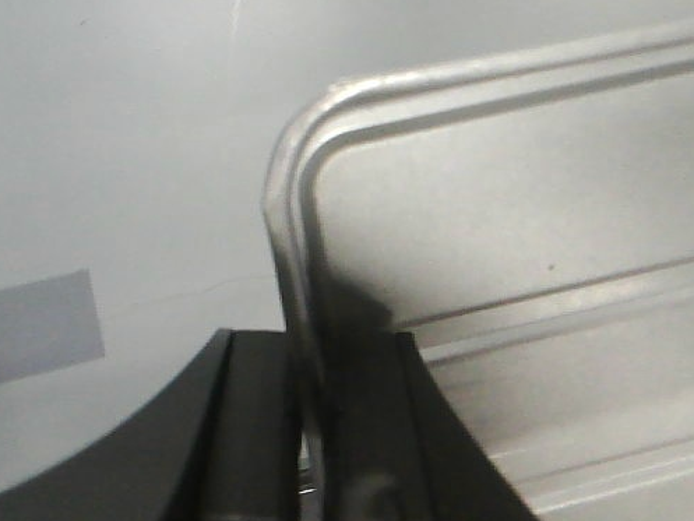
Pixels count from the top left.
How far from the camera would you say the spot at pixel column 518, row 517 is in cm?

The spot at pixel column 518, row 517 sits about 7.4 cm away.

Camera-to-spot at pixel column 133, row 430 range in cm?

It's about 8.2 cm away.

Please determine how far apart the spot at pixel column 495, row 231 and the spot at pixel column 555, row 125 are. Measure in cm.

About 2.2 cm.

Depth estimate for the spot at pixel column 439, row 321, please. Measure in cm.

Roughly 12.8 cm from the viewpoint.

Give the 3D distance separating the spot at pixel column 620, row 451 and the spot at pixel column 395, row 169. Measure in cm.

7.5 cm or so.

